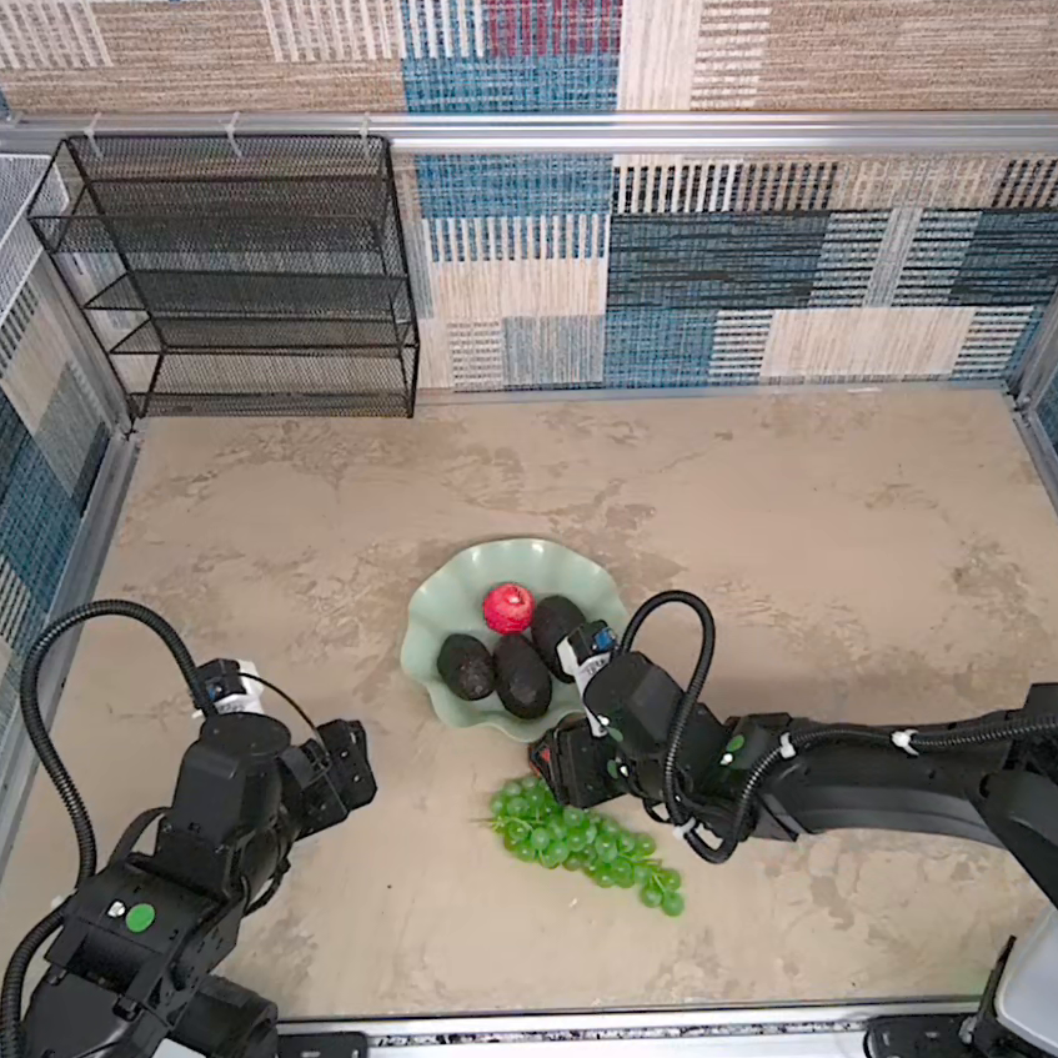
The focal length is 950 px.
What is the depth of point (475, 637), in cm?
95.6
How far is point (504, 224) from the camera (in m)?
1.085
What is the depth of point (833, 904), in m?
0.836
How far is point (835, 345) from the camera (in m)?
1.229
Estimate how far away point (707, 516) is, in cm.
111.7
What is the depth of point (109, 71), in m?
0.924
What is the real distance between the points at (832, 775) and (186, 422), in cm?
94.2
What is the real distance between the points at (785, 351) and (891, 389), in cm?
16.3
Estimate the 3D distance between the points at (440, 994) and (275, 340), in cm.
77.6
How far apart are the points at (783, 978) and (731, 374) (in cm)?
73.6
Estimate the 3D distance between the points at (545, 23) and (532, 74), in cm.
5.4
